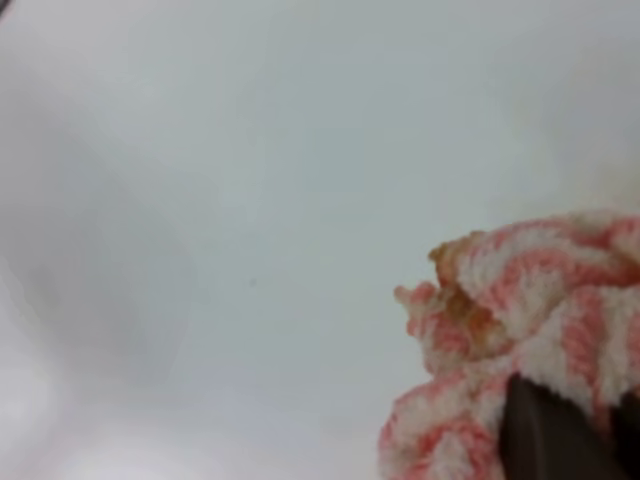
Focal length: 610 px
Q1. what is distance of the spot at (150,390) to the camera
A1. Around 30.8 centimeters.

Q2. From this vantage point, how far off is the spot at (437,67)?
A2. I'd say 27.2 centimeters.

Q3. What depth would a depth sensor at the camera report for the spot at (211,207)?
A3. 30.8 centimeters, roughly.

